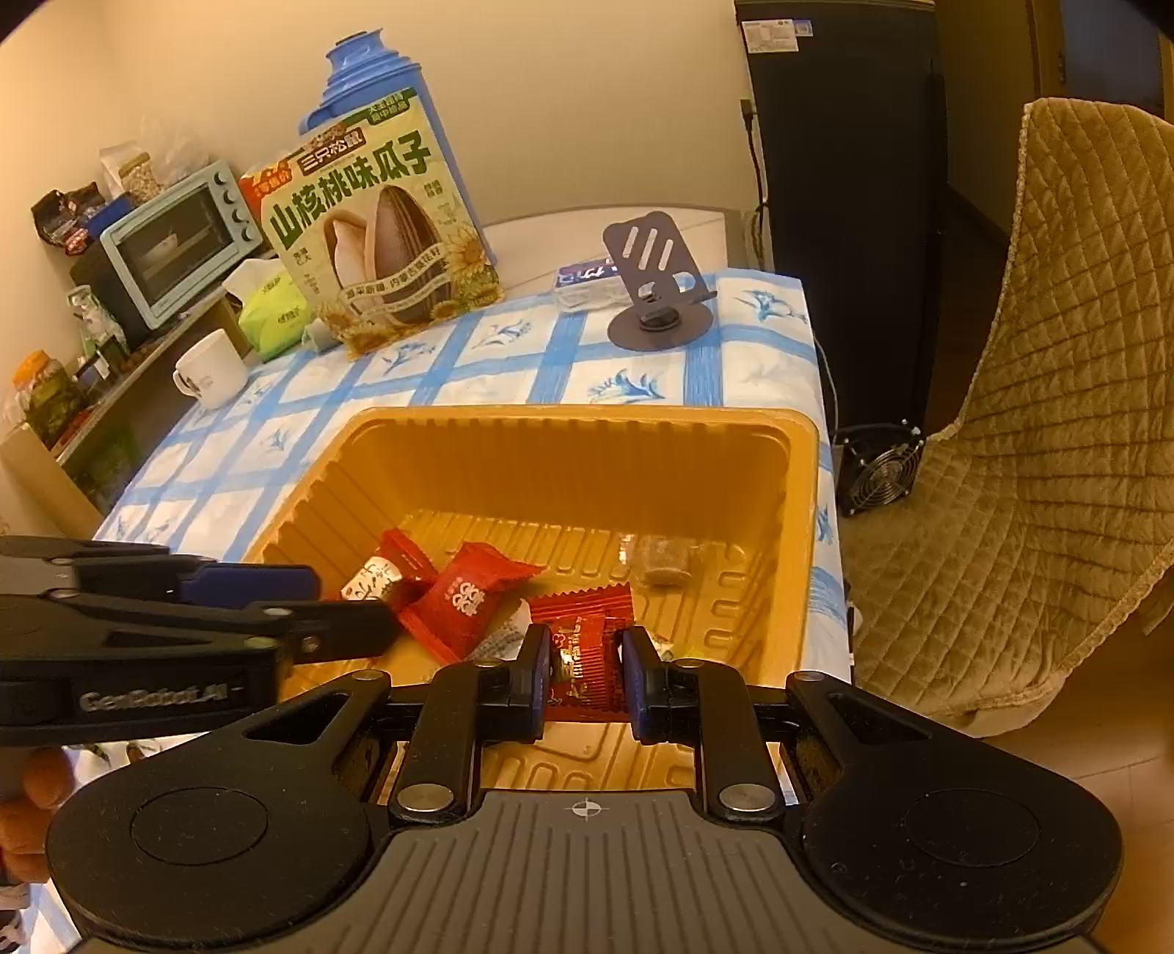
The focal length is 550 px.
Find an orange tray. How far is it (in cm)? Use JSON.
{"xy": [552, 485], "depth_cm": 29.6}
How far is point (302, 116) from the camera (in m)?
0.958
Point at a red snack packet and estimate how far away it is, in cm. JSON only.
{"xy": [450, 617], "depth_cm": 25.9}
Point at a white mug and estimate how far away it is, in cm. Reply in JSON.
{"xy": [210, 372], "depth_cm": 57.4}
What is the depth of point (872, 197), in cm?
63.9
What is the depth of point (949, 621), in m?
0.515
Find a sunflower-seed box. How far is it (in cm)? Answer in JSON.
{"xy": [365, 213], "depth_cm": 45.1}
